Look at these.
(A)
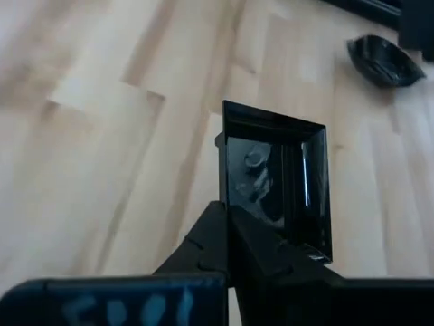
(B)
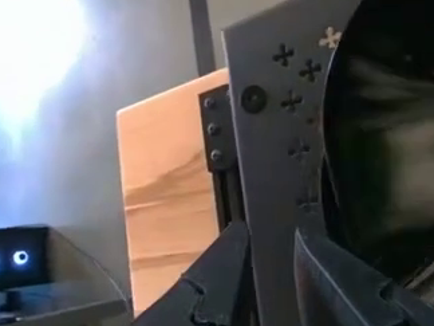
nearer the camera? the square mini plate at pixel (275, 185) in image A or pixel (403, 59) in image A the square mini plate at pixel (275, 185) in image A
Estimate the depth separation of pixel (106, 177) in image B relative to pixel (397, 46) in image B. ~1.545 meters
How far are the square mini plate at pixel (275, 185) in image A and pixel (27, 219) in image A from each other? ~0.161 meters
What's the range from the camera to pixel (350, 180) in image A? ~0.286 meters
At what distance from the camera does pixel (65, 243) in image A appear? ~0.185 meters
